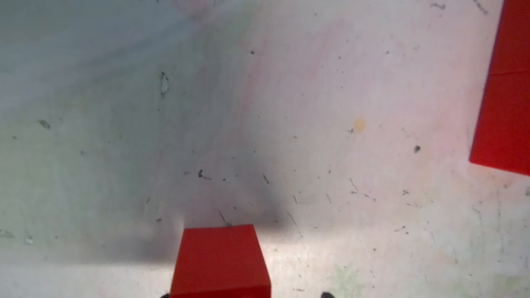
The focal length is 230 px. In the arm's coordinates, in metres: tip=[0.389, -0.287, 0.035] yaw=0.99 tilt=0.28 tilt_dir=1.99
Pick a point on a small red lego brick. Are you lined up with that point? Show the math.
Small red lego brick: at (222, 288)
Going straight down, the gripper lands at: (246, 297)
Offset right in the picture ≈ -0.010 m
Offset up in the picture ≈ 0.019 m
Picture right, in the arm's axes = (cos(yaw), sin(yaw)) = (cos(0.99), sin(0.99)) = (0.549, 0.836)
Picture up, in the arm's axes = (-sin(yaw), cos(yaw)) = (-0.836, 0.549)
Move = offset right × picture right + offset up × picture up = -0.010 × (0.549, 0.836) + 0.019 × (-0.836, 0.549) = (-0.021, 0.002) m
New position = tip + move = (0.389, -0.287) + (-0.021, 0.002) = (0.368, -0.285) m
Length of the move = √((-0.021)² + 0.002²) = 0.021 m
Lined up (within 0.02 m)? 0.021 ≥ 0.02, so no
